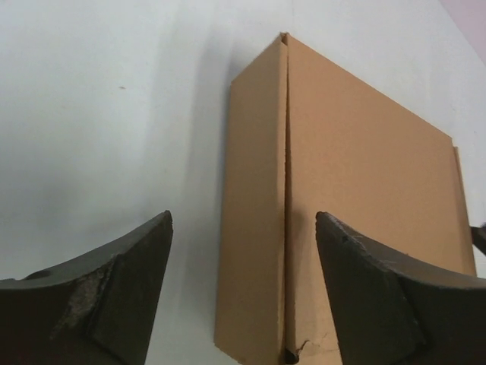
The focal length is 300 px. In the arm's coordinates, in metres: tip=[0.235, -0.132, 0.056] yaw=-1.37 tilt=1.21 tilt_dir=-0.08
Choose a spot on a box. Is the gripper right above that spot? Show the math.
Box: pixel (254, 228)
Where the gripper would land: (191, 228)
Error right in the image: about 0.019 m
Error up in the image: about -0.002 m
Image right, in the arm's axes = (cos(yaw), sin(yaw)) = (cos(-1.37), sin(-1.37)) = (0.199, -0.980)
Image up, in the arm's axes = (-sin(yaw), cos(yaw)) = (0.980, 0.199)
Move = error right * image right + error up * image up = 0.019 * (0.199, -0.980) + (-0.002) * (0.980, 0.199) = (0.002, -0.019) m
Target = tip + move = (0.235, -0.132) + (0.002, -0.019) = (0.237, -0.151) m
Distance to move = sqrt(0.002^2 + (-0.019)^2) = 0.019 m
Lined up (within 0.02 m)? 0.019 < 0.02, so yes
